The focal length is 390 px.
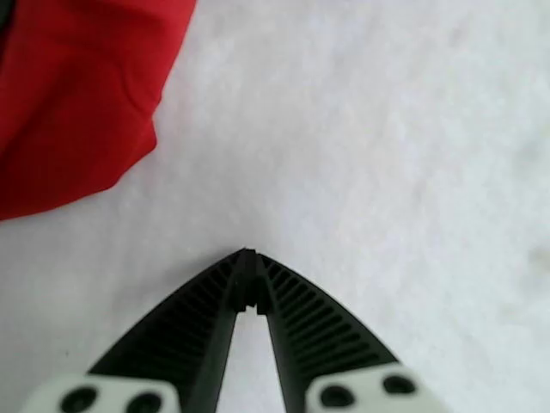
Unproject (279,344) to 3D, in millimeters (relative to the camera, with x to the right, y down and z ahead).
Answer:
(1, 32, 90)

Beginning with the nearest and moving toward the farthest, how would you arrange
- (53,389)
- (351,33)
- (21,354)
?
(53,389)
(351,33)
(21,354)

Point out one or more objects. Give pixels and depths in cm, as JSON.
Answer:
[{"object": "red shirt", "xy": [76, 102], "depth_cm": 9.1}]

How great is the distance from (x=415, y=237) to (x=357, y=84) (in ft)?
0.17

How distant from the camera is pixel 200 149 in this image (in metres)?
0.12

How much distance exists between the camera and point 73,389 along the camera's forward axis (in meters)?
0.07

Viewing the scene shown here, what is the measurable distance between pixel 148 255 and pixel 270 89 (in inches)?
2.63

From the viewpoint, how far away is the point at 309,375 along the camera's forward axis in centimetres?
7.9

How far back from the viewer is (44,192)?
10.4cm

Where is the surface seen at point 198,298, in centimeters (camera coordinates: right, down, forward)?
(-2.0, 2.4, 10.2)

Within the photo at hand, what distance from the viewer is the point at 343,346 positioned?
87 millimetres

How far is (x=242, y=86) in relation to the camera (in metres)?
0.12

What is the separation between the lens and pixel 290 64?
0.12 metres

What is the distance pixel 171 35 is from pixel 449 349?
127 mm

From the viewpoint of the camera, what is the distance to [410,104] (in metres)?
0.12

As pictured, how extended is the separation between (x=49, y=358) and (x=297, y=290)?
0.308 ft

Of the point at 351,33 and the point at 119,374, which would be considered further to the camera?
the point at 351,33
